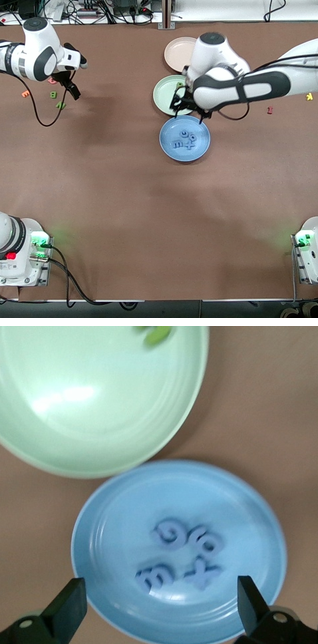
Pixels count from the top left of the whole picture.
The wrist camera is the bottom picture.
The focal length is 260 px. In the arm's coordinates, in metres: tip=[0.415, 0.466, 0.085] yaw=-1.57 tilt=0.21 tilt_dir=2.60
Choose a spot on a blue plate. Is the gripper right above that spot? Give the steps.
Blue plate: pixel (98, 525)
Where the gripper would land: (176, 525)
Error right in the image ≈ -0.076 m
Error up in the image ≈ -0.004 m
Image right, in the arm's axes = (cos(yaw), sin(yaw)) = (cos(-1.57), sin(-1.57)) = (0.001, -1.000)
Image up, in the arm's axes = (-sin(yaw), cos(yaw)) = (1.000, 0.001)
Move = error right × image right + error up × image up = -0.076 × (0.001, -1.000) + (-0.004) × (1.000, 0.001) = (-0.004, 0.076) m
Goal = tip + move = (0.415, 0.466) + (-0.004, 0.076) = (0.411, 0.542) m
Length of the move = √((-0.004)² + 0.076²) = 0.076 m
Lined up (within 0.02 m)? 0.076 ≥ 0.02, so no
